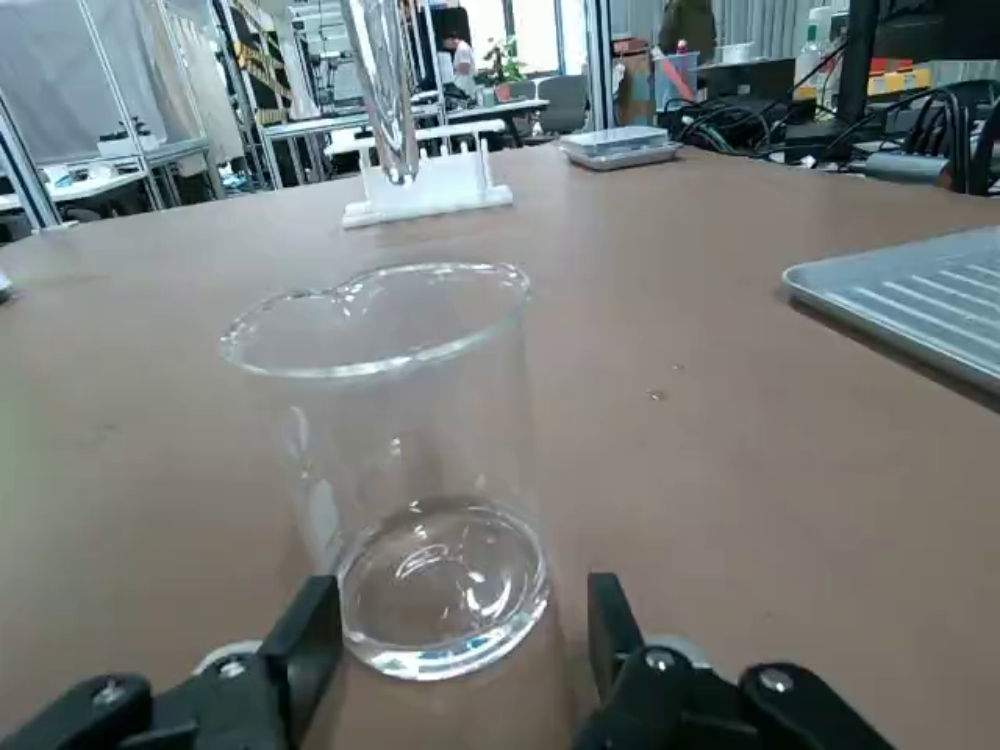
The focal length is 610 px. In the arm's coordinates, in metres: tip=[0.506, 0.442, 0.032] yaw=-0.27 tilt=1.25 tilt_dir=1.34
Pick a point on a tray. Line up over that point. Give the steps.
Tray: pixel (925, 297)
Spot straight below the gripper: (482, 654)
Error right in the picture ≈ 0.249 m
Error up in the picture ≈ 0.210 m
Picture right, in the arm's axes = (cos(yaw), sin(yaw)) = (cos(-0.27), sin(-0.27)) = (0.964, -0.267)
Picture up, in the arm's axes = (-sin(yaw), cos(yaw)) = (0.267, 0.964)
Move = error right · picture right + error up · picture up = 0.249 · (0.964, -0.267) + 0.210 · (0.267, 0.964) = (0.296, 0.136) m
Goal = tip + move = (0.506, 0.442) + (0.296, 0.136) = (0.802, 0.578) m
Length of the move = √(0.296² + 0.136²) = 0.326 m
Lined up before moving (within 0.02 m)? 0.326 ≥ 0.02, so no
